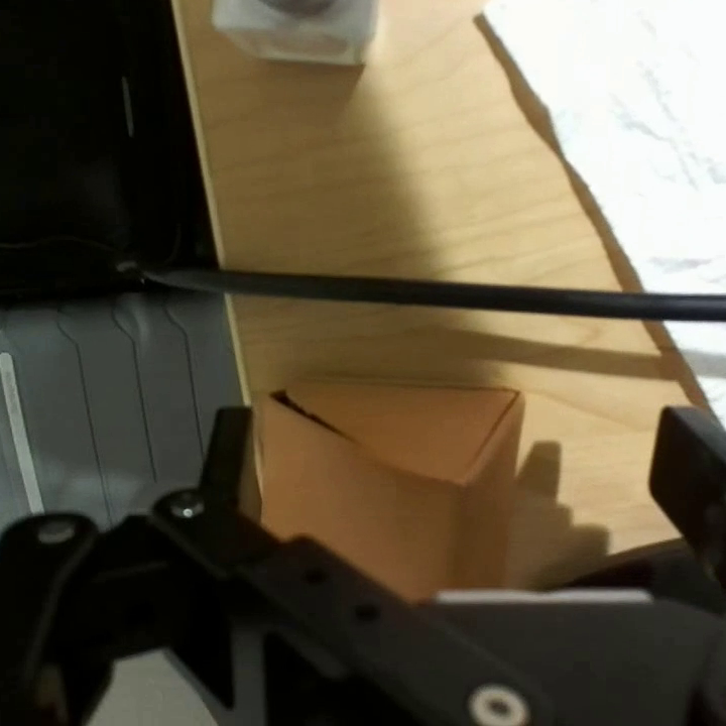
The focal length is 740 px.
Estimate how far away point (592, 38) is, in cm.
18.0
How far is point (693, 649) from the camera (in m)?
0.087
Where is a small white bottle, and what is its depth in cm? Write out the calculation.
Pixel: (313, 31)
Edge pixels: (222, 32), (374, 32)
Apparent size = 374 - 222 = 152 px
True size ~ 3.0 cm
Distance = focal length * true size / apparent size = 740 * 3.0 / 152 = 14.6 cm
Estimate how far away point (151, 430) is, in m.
0.810
